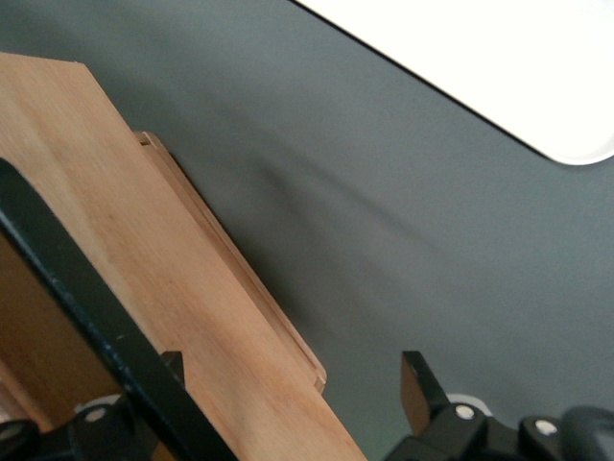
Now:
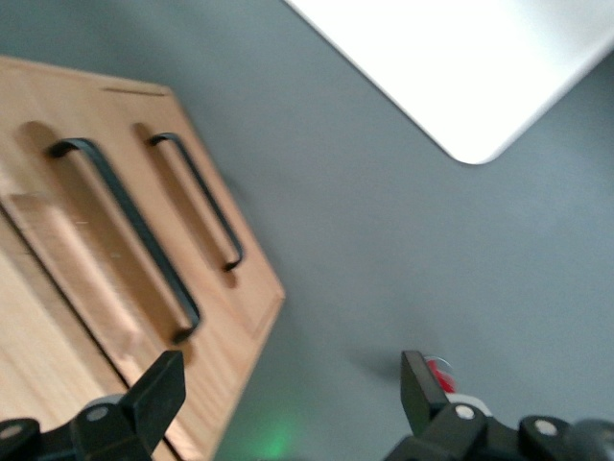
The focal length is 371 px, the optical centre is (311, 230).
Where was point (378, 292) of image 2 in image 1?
[460, 363]
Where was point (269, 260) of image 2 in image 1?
[303, 326]
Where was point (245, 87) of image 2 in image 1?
[232, 108]
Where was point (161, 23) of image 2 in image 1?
[122, 48]
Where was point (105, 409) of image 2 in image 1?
on the gripper
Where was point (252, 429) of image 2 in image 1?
out of view
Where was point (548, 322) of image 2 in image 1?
out of view
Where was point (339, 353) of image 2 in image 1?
hidden
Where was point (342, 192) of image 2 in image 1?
[386, 229]
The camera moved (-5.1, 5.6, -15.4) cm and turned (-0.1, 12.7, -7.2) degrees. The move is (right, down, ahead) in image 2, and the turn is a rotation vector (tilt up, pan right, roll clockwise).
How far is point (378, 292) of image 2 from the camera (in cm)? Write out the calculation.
Match in image 1: (460, 363)
Lens distortion: small
With the camera's turn undone = (460, 363) rotated by (0.1, -12.7, 7.2) degrees = (355, 367)
Disparity in y = 367 - 292 = 75 px
Pixels from centre = 367 - 230 = 137 px
Depth = (focal length * move down - pixels from centre * move ahead) / disparity = (371 * 5.6 - 137 * (-15.4)) / 75 = (2077.6 - (-2109.8)) / 75 = 4187.4 / 75 = 55.8 cm
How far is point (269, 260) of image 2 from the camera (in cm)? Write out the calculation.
Match in image 1: (303, 326)
Lens distortion: small
With the camera's turn undone = (303, 326) rotated by (0.1, -12.7, 7.2) degrees = (207, 321)
Disparity in x = 207 - 269 = -62 px
Pixels from centre = 207 - 311 = -104 px
Depth = (focal length * move right - pixels from centre * move ahead) / disparity = (371 * (-5.1) - (-104) * (-15.4)) / (-62) = (-1892.1 - 1601.6) / (-62) = -3493.7 / (-62) = 56.3 cm
